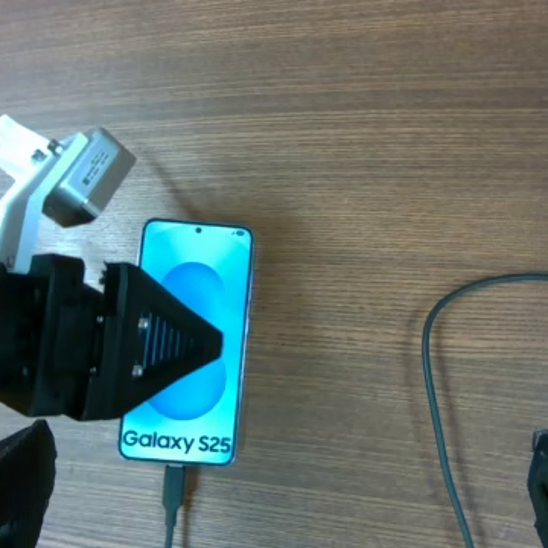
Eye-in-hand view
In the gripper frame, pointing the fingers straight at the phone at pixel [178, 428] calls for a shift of 0.07 m left and 0.13 m down.
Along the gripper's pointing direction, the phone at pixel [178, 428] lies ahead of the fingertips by 0.15 m.
